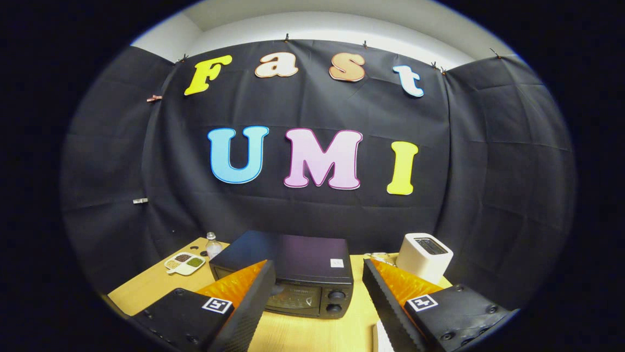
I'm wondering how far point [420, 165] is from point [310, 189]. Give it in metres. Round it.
around 0.61 m
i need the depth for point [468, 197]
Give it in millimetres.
around 773 mm
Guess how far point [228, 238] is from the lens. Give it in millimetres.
around 815 mm
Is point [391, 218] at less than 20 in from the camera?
no
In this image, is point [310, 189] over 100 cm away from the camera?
no
